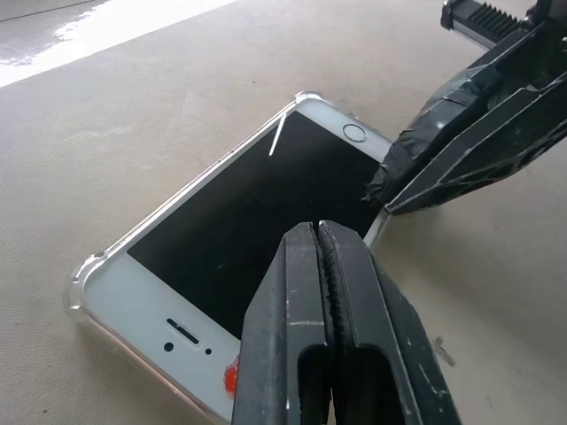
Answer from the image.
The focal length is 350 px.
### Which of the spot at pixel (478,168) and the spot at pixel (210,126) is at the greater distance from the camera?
The spot at pixel (210,126) is more distant.

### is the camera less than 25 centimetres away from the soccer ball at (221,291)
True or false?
This photo doesn't show any soccer ball.

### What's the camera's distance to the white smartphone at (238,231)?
Estimated at 10.7 centimetres.

